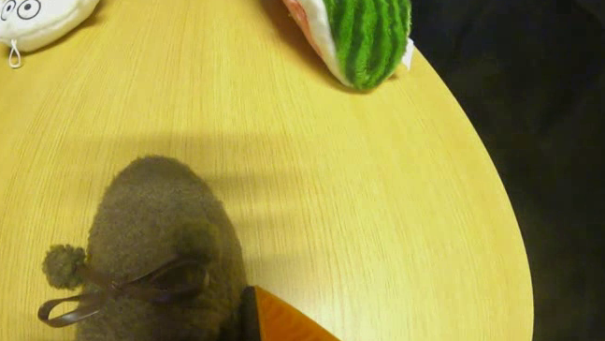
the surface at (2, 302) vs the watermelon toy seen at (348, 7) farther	the watermelon toy seen at (348, 7)
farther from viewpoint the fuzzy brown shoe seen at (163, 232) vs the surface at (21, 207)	the surface at (21, 207)
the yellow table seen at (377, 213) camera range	219 millimeters
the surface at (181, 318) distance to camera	96 millimeters
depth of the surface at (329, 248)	195 millimeters
